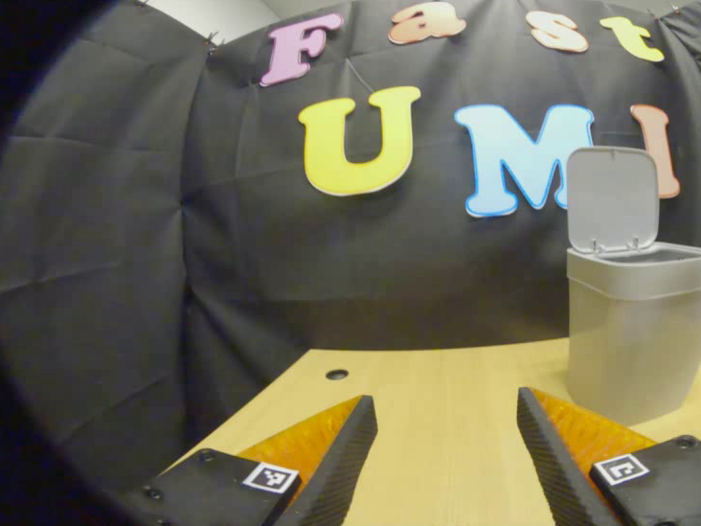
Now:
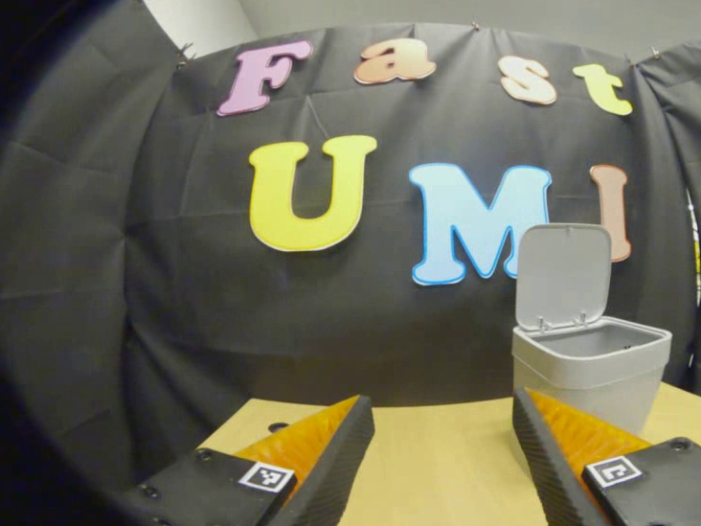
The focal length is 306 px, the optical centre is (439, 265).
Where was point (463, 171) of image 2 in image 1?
[507, 110]
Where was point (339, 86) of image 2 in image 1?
[376, 48]
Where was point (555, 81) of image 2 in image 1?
[584, 32]
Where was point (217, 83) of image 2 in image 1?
[255, 60]
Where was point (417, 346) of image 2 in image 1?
[475, 282]
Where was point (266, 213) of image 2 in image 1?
[321, 163]
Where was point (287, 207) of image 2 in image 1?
[340, 155]
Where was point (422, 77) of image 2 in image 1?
[455, 33]
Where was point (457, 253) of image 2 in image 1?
[508, 185]
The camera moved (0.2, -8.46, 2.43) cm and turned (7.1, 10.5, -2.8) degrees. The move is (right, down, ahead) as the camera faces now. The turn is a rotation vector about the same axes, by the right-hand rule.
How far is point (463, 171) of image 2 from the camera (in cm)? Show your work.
Same point in image 1: (507, 110)
Lens distortion: too large to triangulate
Depth ≈ 75.7 cm
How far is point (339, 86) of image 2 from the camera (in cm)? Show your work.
Same point in image 1: (376, 48)
Lens distortion: too large to triangulate
Depth ≈ 69.1 cm
